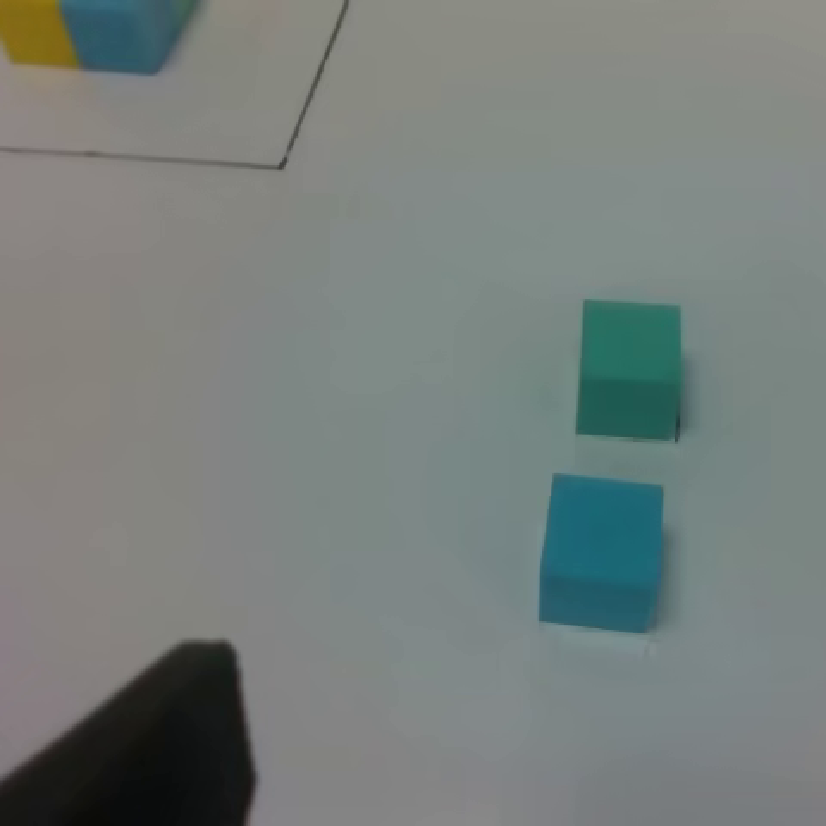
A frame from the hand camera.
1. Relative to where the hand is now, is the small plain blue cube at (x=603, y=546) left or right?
Right.
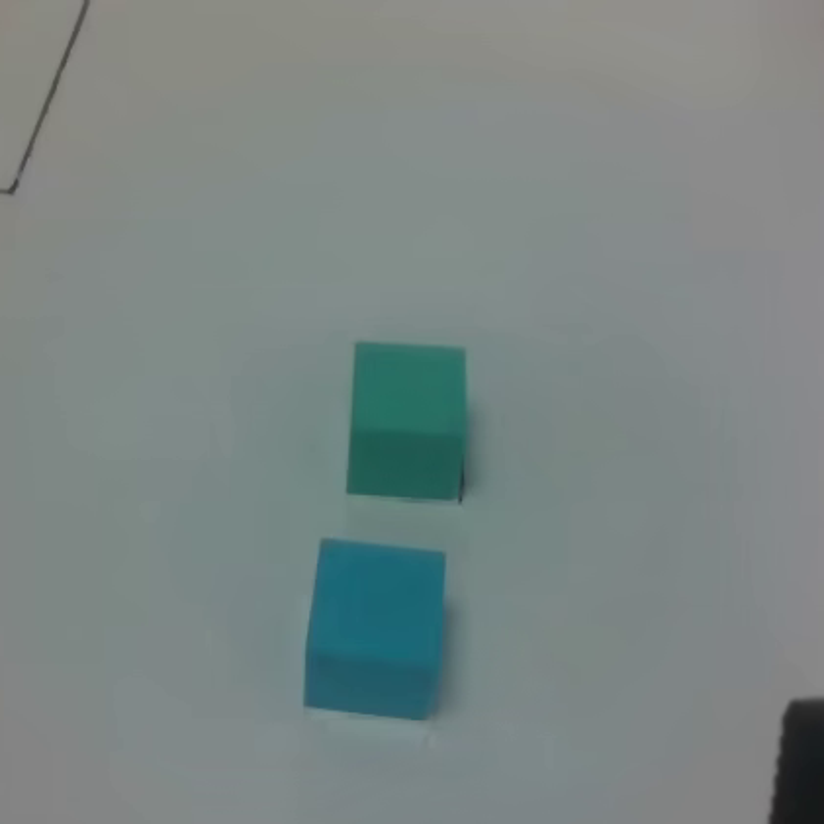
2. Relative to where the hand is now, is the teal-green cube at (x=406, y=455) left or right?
Right.
